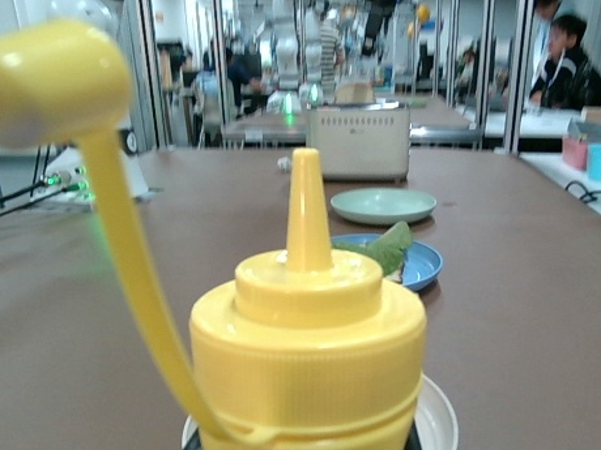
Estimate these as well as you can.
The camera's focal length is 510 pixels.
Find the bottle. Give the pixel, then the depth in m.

(306, 393), 0.094 m

